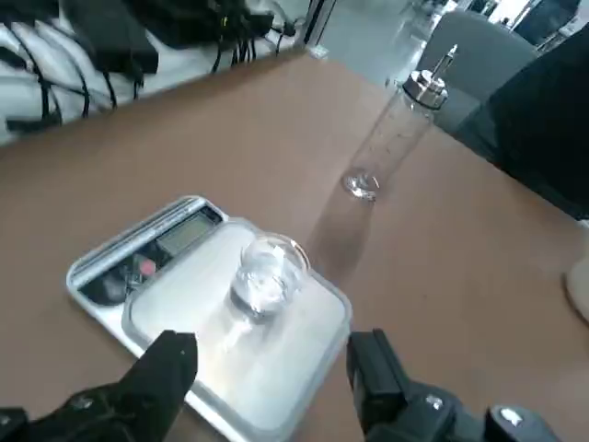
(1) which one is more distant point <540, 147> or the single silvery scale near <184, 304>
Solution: point <540, 147>
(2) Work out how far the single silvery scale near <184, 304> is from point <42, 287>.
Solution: 108 millimeters
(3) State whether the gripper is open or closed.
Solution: Open
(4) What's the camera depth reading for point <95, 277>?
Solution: 269 millimeters
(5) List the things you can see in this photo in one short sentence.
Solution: A digital scale with a clear glass cup on it, a clear bottle with a metallic top, a brown table, black cables, a grey chair and black gripper fingers are in view.
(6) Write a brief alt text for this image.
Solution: Robot gripper over a tabletop scale holding a glass cup
